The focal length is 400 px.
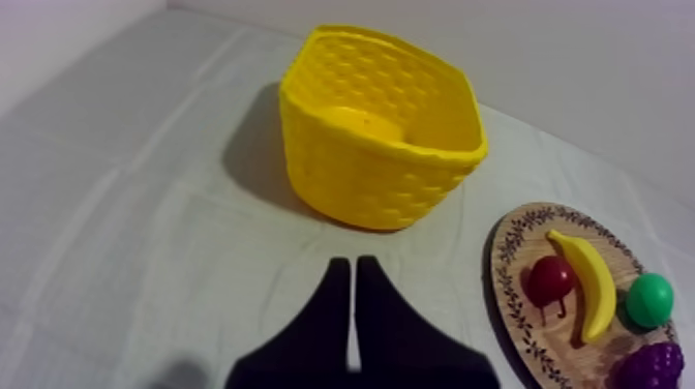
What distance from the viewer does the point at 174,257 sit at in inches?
12.01

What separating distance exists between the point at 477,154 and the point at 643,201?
598mm

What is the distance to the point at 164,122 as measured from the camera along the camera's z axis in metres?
0.428

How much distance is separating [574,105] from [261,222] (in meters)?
0.620

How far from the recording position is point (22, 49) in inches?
14.09

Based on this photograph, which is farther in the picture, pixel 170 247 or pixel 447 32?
pixel 447 32

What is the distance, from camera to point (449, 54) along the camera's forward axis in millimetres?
646

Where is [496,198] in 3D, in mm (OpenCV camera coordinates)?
(197, 1, 500)

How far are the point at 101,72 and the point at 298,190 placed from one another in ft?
1.175

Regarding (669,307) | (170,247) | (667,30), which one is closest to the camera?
(170,247)

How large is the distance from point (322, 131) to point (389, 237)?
138 millimetres

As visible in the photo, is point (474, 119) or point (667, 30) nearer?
point (474, 119)

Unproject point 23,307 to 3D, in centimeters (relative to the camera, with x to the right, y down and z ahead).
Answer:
(-24.5, 8.4, 22.1)

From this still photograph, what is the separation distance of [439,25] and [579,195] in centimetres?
36.6

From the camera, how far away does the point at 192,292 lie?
0.940 ft

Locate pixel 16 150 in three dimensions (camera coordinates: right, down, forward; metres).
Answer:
(-0.364, -0.052, 0.327)

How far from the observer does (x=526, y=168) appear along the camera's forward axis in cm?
58.3

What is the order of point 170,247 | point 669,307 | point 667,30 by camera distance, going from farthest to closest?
1. point 667,30
2. point 669,307
3. point 170,247

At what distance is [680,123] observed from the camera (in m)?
0.619

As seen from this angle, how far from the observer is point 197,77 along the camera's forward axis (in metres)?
0.519

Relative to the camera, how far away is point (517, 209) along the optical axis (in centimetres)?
47.3

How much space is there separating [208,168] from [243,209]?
0.221 feet

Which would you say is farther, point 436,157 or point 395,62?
point 395,62
